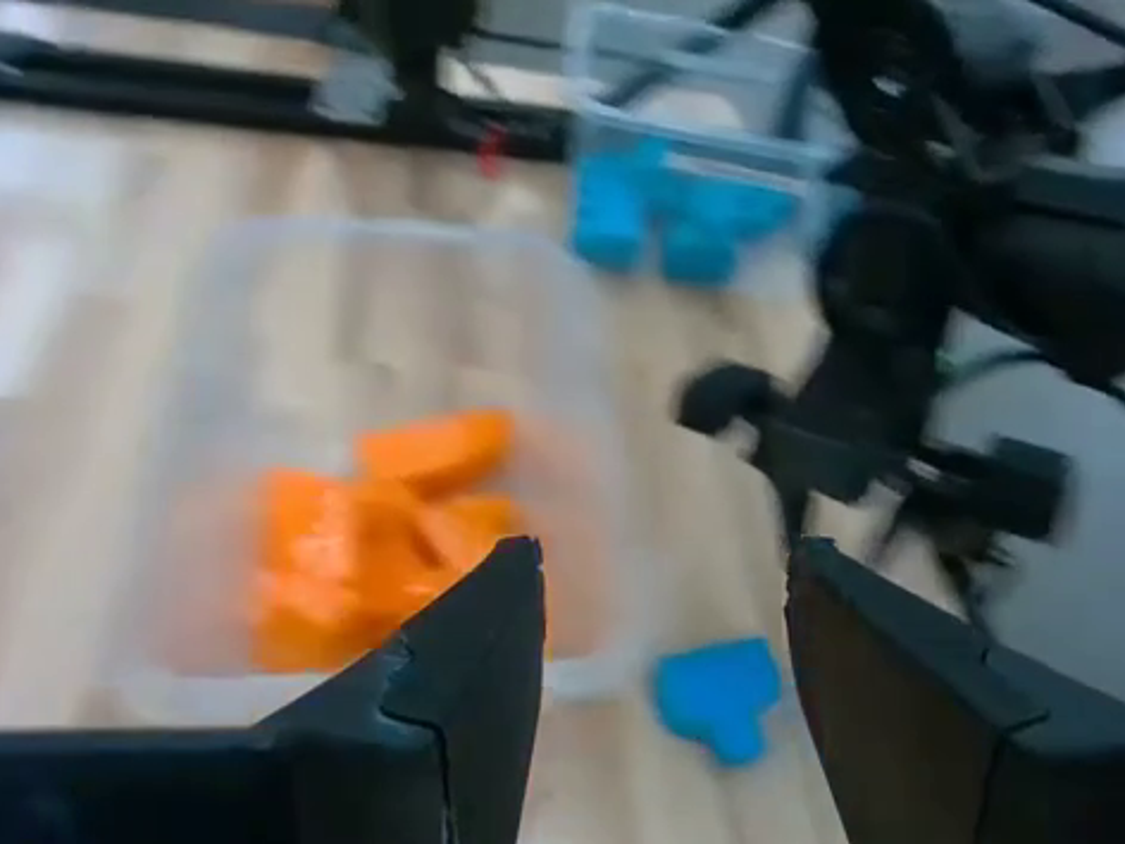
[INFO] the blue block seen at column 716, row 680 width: 6.4 cm
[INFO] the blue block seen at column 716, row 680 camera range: 41.1 cm
